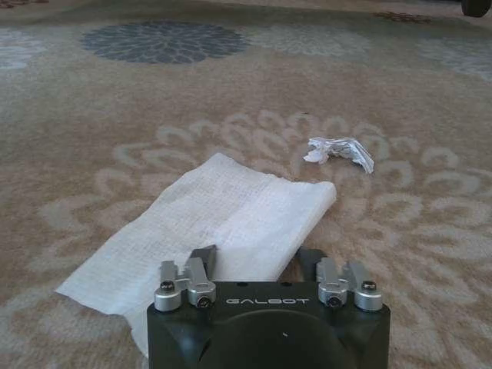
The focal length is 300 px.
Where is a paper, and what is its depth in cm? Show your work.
Location: (347, 147)
Edges: (310, 145), (371, 157)
Apparent span = sqrt((371 - 310)^2 + (157 - 145)^2) = 62 px
Real span ≈ 6.2 cm
Distance = focal length * real span / apparent span = 300 * 6.2 / 62 = 30.0 cm
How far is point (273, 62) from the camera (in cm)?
57.7
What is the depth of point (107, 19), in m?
0.810
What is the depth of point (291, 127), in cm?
37.5
